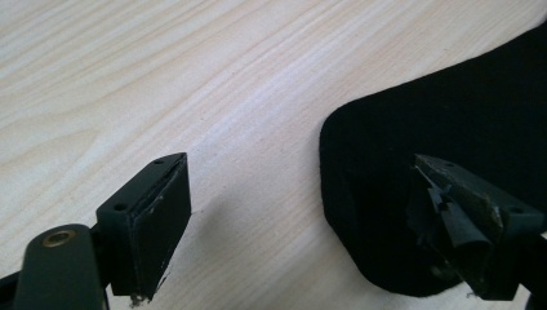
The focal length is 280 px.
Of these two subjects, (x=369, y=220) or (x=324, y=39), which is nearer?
(x=369, y=220)

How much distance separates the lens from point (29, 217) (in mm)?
115

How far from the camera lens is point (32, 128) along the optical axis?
129mm

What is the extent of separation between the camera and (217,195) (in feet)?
0.393

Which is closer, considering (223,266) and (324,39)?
(223,266)

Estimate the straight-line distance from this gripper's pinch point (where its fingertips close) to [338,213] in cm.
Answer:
2.5

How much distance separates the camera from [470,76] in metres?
0.143

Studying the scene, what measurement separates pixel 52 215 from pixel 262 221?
87mm

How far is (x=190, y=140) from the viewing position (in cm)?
12.9

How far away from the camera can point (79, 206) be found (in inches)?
4.60

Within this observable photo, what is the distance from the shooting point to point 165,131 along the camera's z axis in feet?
0.427

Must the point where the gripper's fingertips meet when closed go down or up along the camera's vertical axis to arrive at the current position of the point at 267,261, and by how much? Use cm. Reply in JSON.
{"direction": "down", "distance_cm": 3.5}

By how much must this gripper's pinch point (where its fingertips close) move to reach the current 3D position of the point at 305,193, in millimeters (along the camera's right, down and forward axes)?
(4, 9, 8)

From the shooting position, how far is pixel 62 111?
0.132 m

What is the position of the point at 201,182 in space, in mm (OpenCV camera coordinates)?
(-31, 12, 122)

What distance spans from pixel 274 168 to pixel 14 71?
140mm

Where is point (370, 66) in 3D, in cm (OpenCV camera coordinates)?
(5.1, -4.6, 14.6)

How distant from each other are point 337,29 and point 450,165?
4.06 inches

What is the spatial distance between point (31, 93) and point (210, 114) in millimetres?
89

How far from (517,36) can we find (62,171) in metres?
0.242

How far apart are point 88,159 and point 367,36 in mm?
153

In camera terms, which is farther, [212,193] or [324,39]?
[324,39]

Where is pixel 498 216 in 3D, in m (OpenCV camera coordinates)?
(0.050, 0.014, 0.062)

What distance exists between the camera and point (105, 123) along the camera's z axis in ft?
0.429

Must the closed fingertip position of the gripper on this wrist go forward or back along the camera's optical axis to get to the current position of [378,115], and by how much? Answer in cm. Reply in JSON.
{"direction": "forward", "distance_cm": 2.0}
